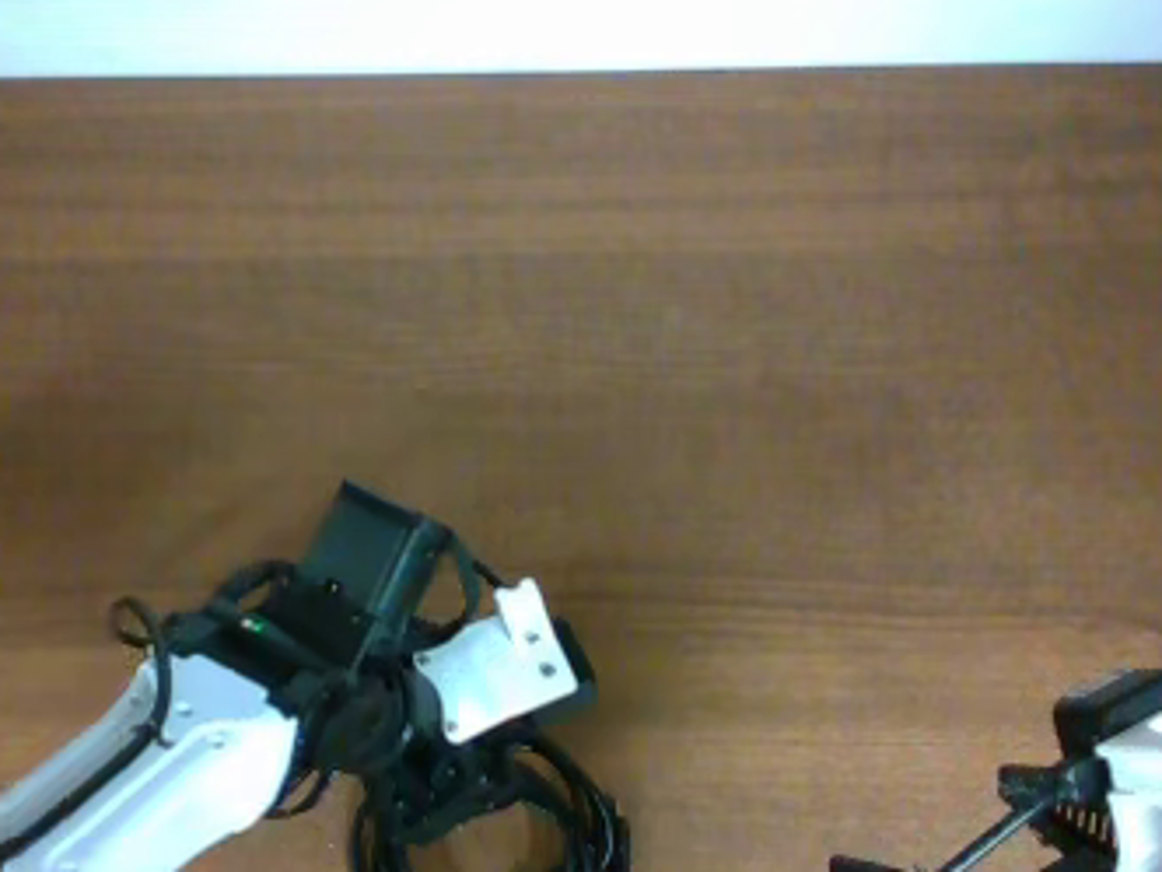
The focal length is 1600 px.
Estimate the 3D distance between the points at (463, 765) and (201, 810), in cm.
22.6
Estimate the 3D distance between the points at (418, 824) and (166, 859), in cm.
23.8
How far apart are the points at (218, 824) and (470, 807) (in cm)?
22.2
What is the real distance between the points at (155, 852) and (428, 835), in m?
0.27
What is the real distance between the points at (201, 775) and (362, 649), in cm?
13.6
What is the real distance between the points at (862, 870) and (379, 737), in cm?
23.3
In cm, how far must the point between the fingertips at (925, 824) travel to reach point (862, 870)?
5.7
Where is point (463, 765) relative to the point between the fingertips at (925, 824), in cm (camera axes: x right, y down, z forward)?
-18.4, -0.8, 12.7
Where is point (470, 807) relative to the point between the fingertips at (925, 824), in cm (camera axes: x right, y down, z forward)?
-18.1, 1.4, 14.3
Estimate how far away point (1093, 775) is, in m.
0.62
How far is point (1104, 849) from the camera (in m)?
0.64
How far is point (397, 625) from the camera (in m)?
0.71
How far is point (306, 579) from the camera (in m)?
0.68
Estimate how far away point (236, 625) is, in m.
0.64
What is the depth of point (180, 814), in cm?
54.3
